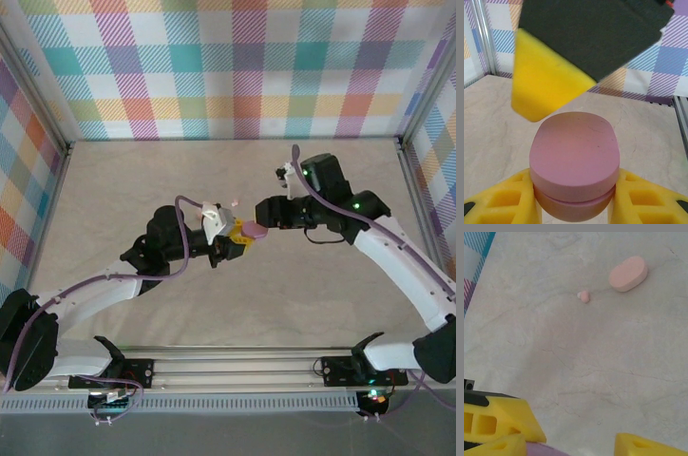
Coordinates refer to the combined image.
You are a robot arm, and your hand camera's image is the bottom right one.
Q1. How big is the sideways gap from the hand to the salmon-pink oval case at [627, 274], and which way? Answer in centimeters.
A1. 9.3 cm right or so.

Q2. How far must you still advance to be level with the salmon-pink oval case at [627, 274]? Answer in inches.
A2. About 12.0 in, forward only.

